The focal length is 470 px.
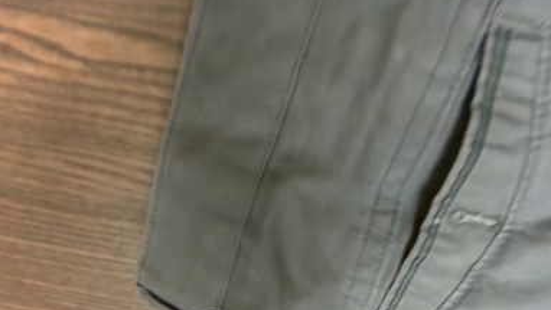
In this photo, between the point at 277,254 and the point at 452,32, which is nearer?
the point at 452,32

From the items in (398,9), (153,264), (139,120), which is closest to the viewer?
(398,9)

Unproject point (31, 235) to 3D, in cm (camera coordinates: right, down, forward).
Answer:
(-10.7, 3.6, 21.0)

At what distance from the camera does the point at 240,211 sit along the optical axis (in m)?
0.19

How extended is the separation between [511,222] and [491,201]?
12 millimetres

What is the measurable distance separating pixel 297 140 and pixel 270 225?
38 millimetres

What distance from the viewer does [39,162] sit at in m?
0.20

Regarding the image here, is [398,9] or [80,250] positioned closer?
[398,9]

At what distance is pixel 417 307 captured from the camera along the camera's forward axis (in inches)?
7.59

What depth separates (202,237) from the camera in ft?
0.66

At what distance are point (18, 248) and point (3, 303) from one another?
0.113 ft

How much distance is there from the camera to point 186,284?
210 mm

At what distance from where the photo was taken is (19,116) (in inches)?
7.45

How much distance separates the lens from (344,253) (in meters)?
0.19

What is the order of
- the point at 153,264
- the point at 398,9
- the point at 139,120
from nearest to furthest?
the point at 398,9 → the point at 139,120 → the point at 153,264

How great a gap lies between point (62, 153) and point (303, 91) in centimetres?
10.1

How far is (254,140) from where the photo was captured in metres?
0.18

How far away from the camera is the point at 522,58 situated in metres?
0.16

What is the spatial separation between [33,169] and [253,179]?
9.1cm

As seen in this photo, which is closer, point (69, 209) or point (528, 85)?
point (528, 85)

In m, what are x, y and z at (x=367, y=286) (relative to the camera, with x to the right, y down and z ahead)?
(0.039, 0.055, 0.194)

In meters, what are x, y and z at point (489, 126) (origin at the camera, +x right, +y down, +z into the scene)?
(0.078, -0.011, 0.167)
